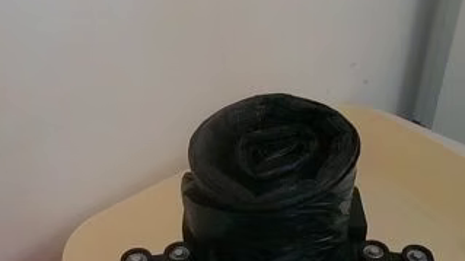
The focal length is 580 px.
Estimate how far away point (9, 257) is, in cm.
42.8
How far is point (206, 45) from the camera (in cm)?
49.5
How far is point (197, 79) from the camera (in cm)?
50.5
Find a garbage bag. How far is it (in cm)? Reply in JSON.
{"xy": [267, 188], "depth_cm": 14.7}
